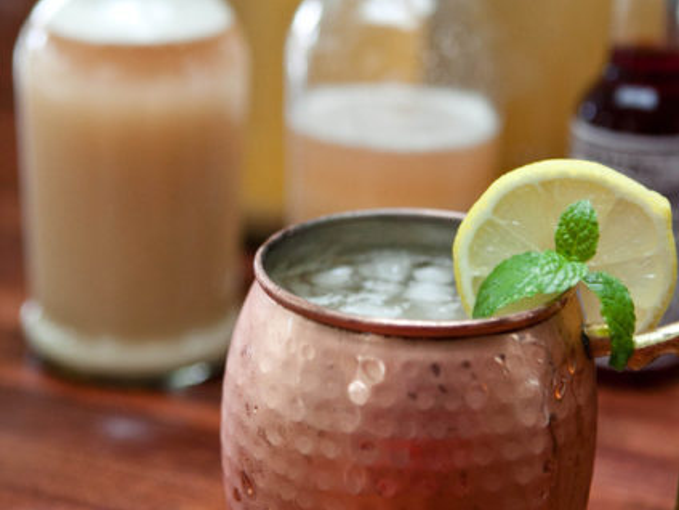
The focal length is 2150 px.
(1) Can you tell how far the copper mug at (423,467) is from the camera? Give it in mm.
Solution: 584 millimeters
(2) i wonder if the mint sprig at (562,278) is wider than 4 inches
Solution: nope
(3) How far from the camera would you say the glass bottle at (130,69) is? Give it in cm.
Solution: 77.5 centimeters
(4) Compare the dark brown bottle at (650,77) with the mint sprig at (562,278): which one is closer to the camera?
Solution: the mint sprig
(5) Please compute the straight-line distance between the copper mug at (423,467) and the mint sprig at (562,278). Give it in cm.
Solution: 6.5 centimeters
